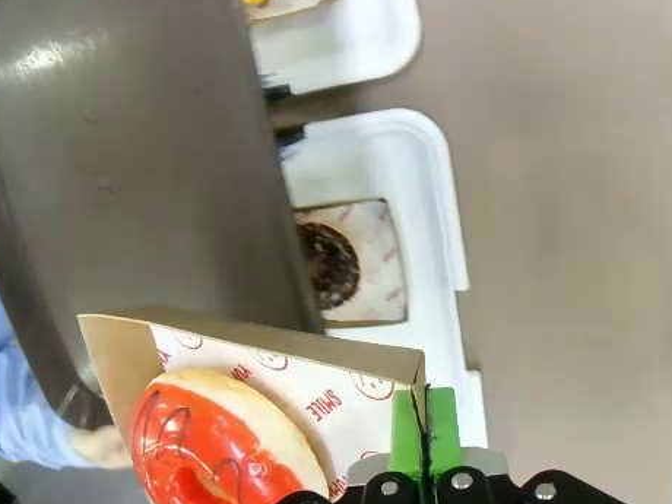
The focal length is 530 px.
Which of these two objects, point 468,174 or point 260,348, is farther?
point 468,174

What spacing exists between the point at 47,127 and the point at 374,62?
278 millimetres

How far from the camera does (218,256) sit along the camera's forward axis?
0.335 m

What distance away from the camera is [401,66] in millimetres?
438

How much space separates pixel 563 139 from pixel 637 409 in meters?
0.327

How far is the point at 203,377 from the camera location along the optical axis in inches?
6.70

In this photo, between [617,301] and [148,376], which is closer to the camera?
[148,376]

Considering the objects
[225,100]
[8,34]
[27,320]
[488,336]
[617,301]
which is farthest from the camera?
[488,336]

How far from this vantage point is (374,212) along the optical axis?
514mm

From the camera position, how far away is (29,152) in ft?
1.205

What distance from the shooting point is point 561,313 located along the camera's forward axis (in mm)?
508

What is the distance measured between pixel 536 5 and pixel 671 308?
13.11 inches

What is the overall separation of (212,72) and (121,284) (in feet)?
0.584

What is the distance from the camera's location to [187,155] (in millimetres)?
316

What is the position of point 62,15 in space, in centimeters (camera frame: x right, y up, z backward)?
(-19.3, 16.4, -31.1)

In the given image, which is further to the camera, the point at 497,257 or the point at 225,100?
the point at 497,257

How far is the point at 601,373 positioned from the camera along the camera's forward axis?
0.520 m

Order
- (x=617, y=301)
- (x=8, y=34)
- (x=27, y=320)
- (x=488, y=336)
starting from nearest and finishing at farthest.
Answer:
(x=8, y=34)
(x=27, y=320)
(x=617, y=301)
(x=488, y=336)

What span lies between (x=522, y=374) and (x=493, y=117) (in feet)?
0.915

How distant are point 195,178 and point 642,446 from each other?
1.896 feet

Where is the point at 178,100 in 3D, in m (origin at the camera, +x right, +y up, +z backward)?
(-0.096, 0.092, -0.304)

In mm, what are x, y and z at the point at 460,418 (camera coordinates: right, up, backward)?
(141, -190, -572)

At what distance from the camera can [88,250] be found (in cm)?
37.9
